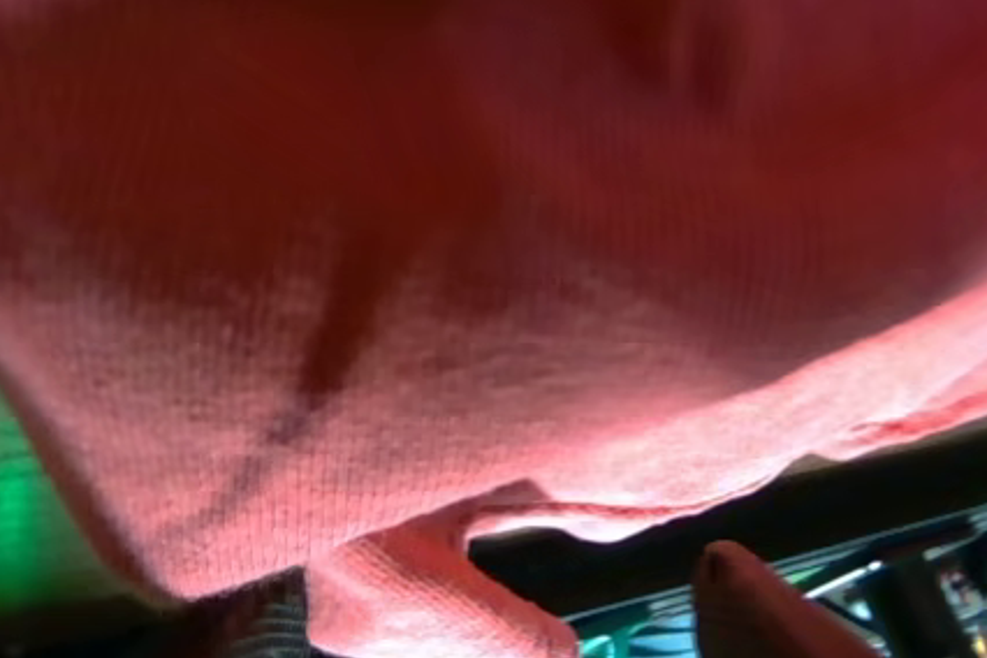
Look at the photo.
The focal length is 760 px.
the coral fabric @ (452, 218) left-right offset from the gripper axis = 0.3 cm to the left
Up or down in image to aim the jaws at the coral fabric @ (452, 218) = Up
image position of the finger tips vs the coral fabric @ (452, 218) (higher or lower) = Lower
